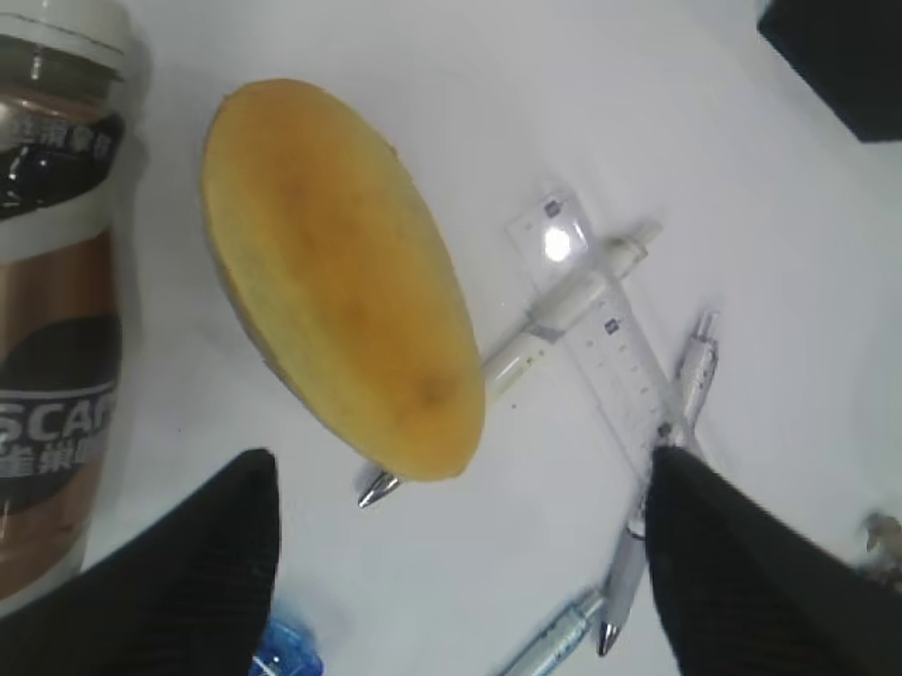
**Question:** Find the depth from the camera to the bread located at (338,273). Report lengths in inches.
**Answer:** 6.6 inches.

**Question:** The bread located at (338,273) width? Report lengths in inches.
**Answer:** 2.2 inches.

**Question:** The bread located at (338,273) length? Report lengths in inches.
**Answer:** 4.5 inches.

